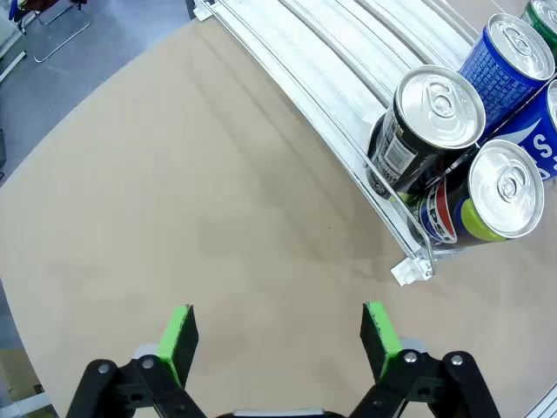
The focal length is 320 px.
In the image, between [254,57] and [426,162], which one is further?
[254,57]

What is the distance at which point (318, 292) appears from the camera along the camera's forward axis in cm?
25.4

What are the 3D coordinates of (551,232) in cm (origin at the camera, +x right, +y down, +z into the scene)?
(27.8, 2.1, 23.4)

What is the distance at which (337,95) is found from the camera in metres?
0.28

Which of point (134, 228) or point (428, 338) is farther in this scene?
point (134, 228)

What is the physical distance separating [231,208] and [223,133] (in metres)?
0.07

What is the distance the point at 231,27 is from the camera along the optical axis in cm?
30.8

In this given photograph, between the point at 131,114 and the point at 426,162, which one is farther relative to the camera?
the point at 131,114

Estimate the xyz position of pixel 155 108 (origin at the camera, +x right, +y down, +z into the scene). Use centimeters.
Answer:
(-13.3, -11.0, 30.4)

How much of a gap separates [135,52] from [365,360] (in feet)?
5.79

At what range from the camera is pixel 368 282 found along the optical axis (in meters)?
0.25

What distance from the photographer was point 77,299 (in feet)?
0.91

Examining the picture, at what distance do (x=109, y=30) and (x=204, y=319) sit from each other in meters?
1.99

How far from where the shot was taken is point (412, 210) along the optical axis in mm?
231

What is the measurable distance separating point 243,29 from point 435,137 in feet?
0.86

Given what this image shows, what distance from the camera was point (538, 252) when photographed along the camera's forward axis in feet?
0.76

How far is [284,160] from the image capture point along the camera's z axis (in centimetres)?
27.7

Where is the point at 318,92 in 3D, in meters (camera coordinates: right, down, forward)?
(0.036, -0.112, 0.280)

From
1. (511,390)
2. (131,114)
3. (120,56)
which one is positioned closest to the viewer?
(511,390)

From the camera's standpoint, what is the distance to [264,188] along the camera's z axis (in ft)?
0.90

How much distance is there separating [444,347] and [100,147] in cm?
40.1

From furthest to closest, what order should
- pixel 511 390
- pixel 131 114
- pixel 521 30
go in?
pixel 131 114
pixel 511 390
pixel 521 30

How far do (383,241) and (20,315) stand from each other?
0.43m
